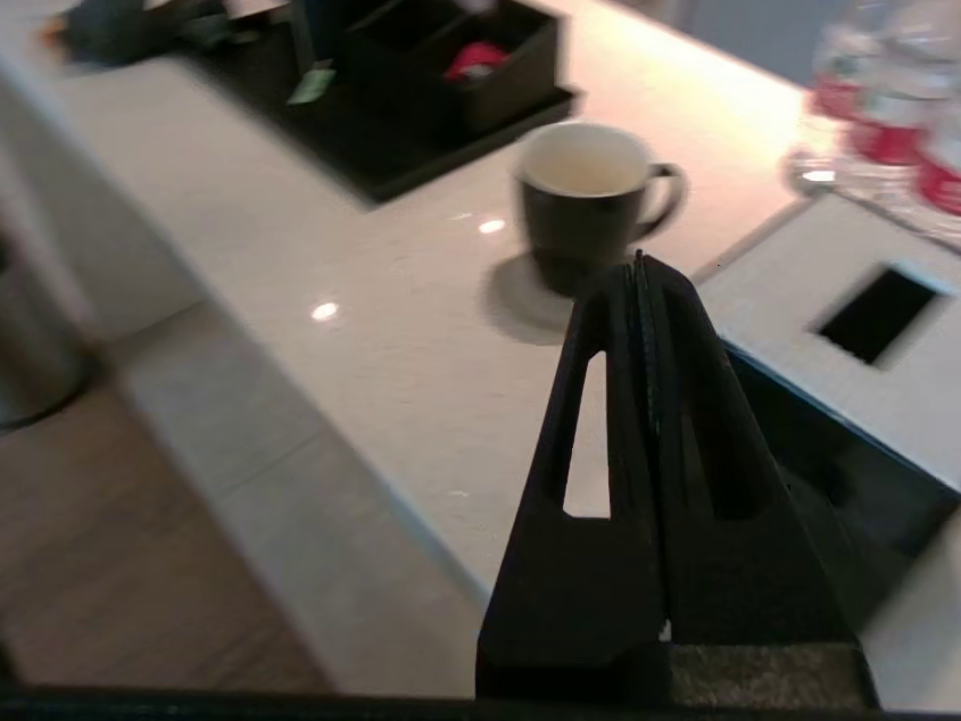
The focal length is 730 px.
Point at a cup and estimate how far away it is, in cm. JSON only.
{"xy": [589, 171], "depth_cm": 51.2}
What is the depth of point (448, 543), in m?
0.381
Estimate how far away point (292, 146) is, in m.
0.641
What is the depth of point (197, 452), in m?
1.420
